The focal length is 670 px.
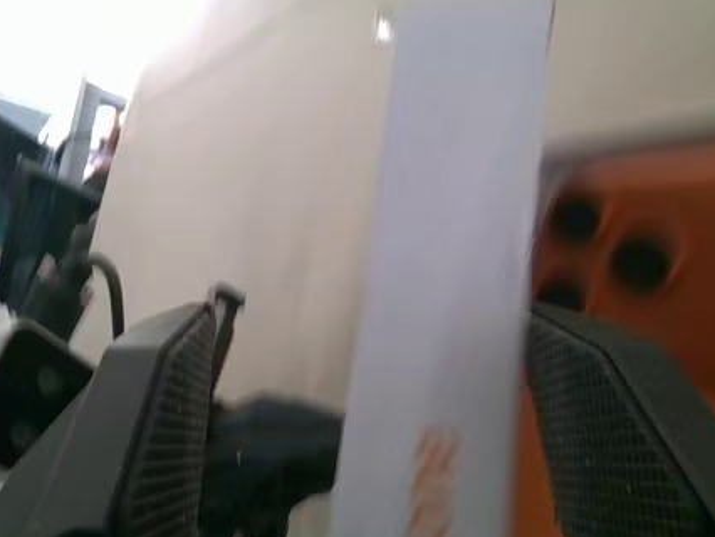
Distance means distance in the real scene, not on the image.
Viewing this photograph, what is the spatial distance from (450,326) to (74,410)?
0.049m

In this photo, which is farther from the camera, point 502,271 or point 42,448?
point 502,271

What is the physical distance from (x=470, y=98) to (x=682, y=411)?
0.176 feet

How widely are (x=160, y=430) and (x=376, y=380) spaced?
3.2cm

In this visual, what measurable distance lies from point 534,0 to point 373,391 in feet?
0.223

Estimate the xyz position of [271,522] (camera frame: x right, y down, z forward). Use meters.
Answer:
(-0.025, 0.075, 0.191)

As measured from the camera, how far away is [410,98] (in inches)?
4.00

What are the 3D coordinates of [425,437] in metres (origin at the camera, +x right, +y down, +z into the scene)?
(0.009, 0.022, 0.088)

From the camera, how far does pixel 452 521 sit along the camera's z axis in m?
0.085

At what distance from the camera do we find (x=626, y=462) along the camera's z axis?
7.0 centimetres

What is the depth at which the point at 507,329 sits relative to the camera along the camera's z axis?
3.61 inches

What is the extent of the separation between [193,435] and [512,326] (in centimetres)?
4.5

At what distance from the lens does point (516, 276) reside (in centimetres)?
9.3

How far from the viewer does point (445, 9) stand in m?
0.107

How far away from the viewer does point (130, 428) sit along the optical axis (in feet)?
0.209

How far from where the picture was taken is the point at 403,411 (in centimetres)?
8.9

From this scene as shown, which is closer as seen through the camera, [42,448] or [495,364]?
[42,448]

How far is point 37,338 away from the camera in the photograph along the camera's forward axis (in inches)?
7.40

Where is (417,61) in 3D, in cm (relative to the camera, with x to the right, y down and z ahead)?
(0.9, -3.2, 10.5)

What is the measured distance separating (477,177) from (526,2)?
3.2 cm
